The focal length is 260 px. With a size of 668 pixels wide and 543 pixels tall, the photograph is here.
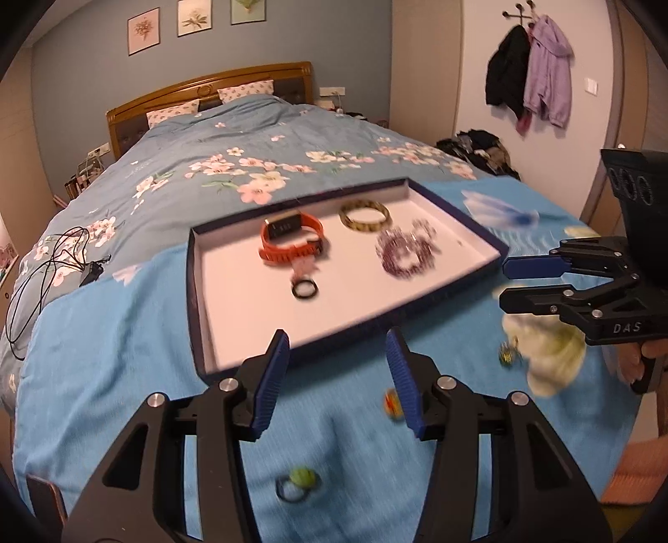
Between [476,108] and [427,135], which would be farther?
[427,135]

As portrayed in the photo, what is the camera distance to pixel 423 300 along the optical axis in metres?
0.188

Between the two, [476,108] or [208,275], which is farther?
[476,108]

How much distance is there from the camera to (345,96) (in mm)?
2058

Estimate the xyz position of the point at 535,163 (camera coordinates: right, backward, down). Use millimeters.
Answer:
(1253, -1163, -672)

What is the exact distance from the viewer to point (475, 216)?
1.077 feet

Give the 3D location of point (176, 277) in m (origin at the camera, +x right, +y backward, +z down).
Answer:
(-0.170, -0.235, 0.009)

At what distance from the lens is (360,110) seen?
2.218 m

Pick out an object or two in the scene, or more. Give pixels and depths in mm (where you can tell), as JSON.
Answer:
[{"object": "wooden headboard", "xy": [209, 90], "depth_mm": 1475}, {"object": "orange watch", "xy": [292, 240]}, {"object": "green-stone ring", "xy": [299, 485]}, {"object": "black ring", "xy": [304, 289]}, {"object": "orange ring", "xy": [393, 403]}, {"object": "gold ring", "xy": [507, 355]}]

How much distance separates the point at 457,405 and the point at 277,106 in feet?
6.279

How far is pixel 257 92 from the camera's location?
1534 millimetres

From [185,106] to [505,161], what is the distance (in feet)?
7.601

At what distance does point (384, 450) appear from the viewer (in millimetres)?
127

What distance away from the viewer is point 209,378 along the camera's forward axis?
134 mm

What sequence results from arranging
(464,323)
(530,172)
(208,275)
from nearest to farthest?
(464,323)
(208,275)
(530,172)

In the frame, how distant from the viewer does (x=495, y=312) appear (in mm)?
204

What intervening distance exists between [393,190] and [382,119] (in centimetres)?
252.7

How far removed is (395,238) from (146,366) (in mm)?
266
